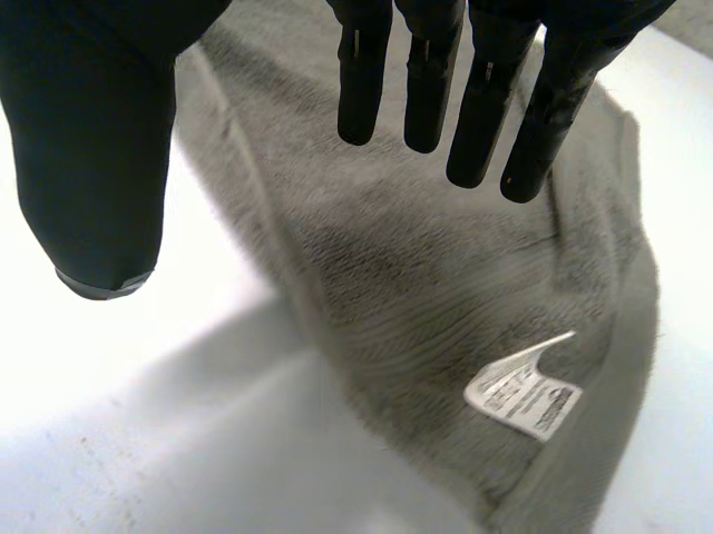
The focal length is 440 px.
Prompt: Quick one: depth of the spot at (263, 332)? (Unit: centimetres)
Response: 17.5

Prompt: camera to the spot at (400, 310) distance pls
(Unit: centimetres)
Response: 20.0

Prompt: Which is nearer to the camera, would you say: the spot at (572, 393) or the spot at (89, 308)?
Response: spot at (89, 308)

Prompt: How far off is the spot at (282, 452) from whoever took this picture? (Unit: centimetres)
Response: 15.2

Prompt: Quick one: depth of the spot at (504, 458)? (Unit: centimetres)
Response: 17.0

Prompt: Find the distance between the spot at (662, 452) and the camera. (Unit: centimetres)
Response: 18.5

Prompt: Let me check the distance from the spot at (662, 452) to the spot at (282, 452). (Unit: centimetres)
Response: 16.0

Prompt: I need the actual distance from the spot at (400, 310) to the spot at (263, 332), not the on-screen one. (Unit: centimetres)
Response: 6.3

